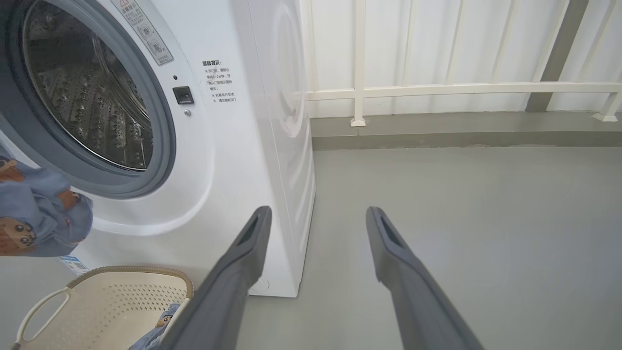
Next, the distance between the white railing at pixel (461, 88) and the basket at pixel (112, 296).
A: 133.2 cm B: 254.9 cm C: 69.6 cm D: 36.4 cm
A

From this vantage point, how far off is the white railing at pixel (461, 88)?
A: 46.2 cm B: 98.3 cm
B

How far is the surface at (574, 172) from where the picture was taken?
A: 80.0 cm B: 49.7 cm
A

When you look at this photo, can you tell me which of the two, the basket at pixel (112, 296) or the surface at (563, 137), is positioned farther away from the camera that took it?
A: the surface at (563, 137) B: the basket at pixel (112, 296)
A

